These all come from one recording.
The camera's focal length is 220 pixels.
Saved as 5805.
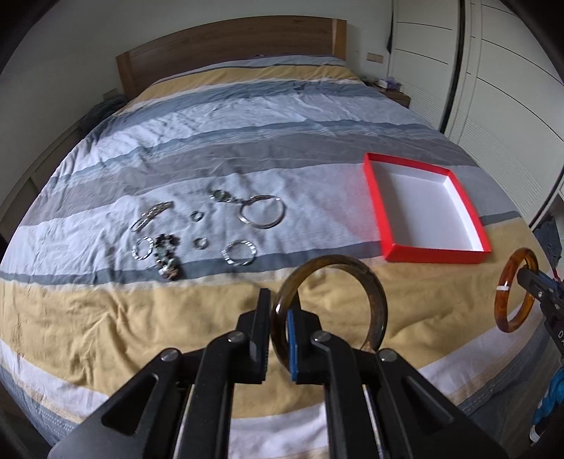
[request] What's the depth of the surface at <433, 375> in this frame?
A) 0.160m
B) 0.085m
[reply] A
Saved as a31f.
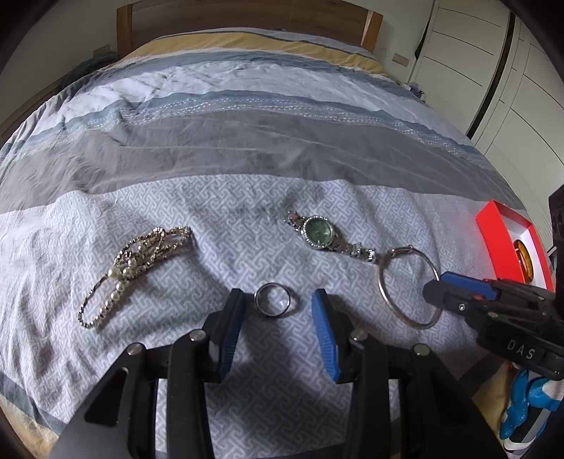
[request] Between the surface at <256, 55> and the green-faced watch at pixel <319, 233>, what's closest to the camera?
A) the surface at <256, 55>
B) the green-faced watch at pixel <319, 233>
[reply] B
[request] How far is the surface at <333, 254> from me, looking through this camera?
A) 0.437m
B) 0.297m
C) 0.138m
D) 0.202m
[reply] C
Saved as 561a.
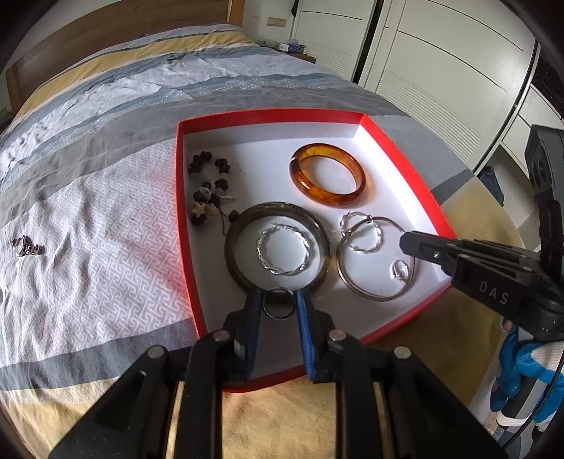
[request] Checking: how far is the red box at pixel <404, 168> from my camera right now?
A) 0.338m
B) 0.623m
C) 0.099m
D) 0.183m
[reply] D
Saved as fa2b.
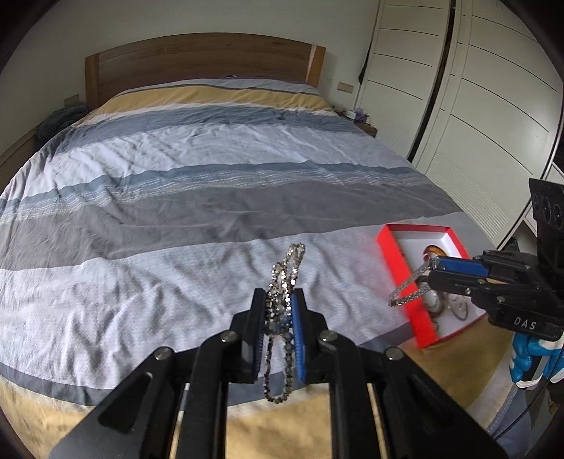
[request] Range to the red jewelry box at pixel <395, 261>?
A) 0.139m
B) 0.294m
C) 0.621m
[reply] B
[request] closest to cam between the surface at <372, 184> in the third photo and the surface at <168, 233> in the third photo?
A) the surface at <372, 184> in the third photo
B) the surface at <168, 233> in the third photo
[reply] B
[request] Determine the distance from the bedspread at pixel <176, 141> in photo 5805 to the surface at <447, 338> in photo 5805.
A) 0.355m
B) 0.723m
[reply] B
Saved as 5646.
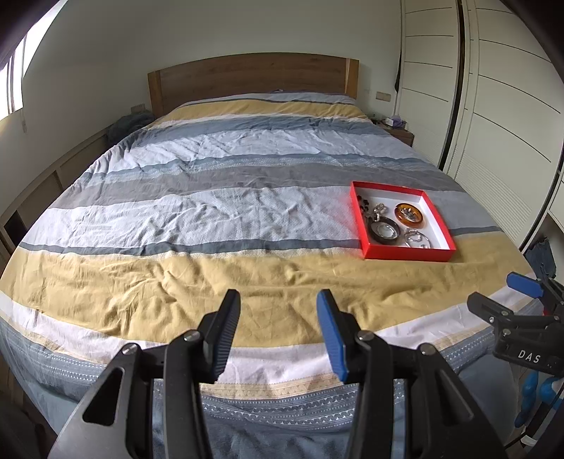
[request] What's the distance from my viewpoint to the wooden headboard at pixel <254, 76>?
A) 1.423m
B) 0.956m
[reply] A
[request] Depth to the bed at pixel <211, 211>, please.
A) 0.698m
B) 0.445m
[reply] B
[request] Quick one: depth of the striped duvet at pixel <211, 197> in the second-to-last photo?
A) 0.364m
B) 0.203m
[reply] A
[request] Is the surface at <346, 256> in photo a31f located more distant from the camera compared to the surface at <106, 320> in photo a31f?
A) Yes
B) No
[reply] A
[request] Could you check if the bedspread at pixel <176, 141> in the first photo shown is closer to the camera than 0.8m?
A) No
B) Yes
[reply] B
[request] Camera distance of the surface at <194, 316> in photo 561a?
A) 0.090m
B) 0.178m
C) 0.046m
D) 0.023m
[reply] A
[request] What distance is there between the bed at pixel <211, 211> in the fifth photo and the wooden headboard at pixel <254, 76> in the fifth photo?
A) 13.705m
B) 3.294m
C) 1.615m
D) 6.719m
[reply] C
